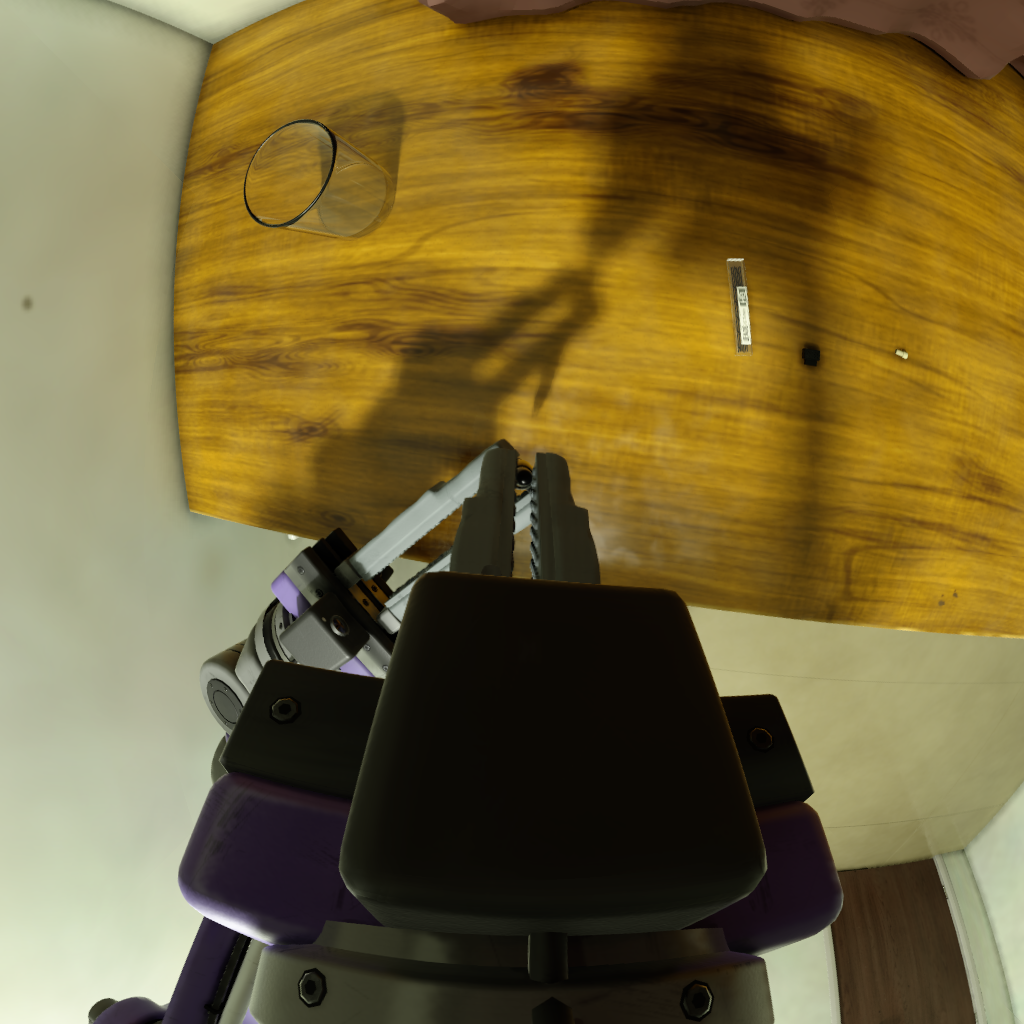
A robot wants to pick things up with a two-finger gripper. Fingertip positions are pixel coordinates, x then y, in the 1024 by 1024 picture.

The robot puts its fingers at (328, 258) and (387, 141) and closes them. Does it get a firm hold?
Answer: No

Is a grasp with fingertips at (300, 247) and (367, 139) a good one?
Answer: Yes

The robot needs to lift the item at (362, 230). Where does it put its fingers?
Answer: [[285, 238], [343, 128]]

